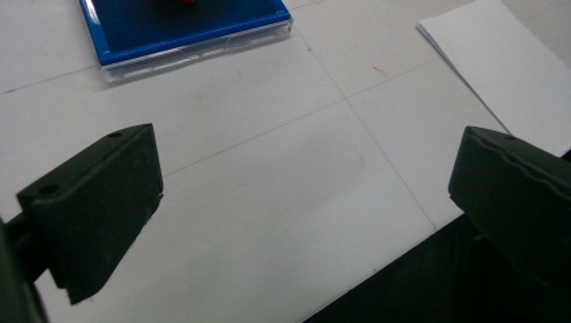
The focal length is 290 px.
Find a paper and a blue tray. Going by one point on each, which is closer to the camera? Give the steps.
Paper: pixel (497, 72), depth ~ 24.4 cm
Blue tray: pixel (185, 31), depth ~ 19.7 cm
Comparison: 19.7 < 24.4
Answer: blue tray
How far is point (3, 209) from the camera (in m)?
0.153
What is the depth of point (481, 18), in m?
0.268
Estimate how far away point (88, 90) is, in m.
0.186
